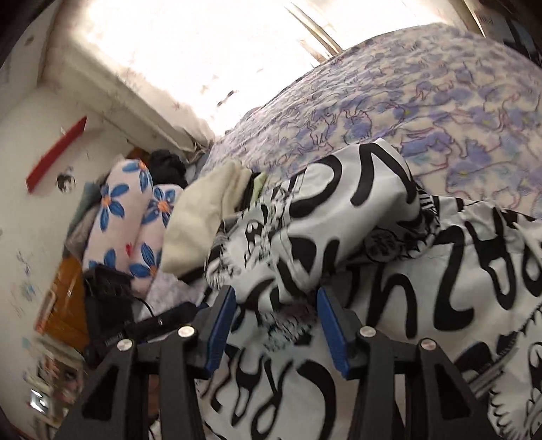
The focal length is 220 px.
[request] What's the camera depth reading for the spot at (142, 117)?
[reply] Roughly 1115 millimeters.
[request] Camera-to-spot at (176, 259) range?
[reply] Roughly 498 millimeters.
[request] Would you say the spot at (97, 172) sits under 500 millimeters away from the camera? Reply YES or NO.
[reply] NO.
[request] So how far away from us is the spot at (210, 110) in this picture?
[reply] Roughly 1220 millimeters.
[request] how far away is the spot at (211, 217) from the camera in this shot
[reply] Roughly 447 millimeters.
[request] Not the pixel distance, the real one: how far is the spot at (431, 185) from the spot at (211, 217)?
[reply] Roughly 400 millimeters.
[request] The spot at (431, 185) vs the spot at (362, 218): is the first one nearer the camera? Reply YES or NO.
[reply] NO.
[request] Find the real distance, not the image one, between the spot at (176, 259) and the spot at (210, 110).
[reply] Roughly 1088 millimeters.
